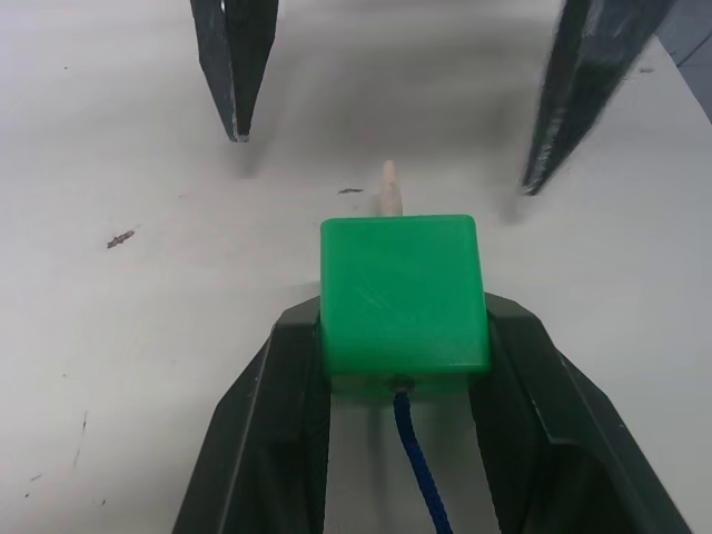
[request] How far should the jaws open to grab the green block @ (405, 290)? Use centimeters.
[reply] 2.8 centimeters or so.
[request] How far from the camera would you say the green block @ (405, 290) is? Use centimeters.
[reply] Roughly 7.5 centimeters.
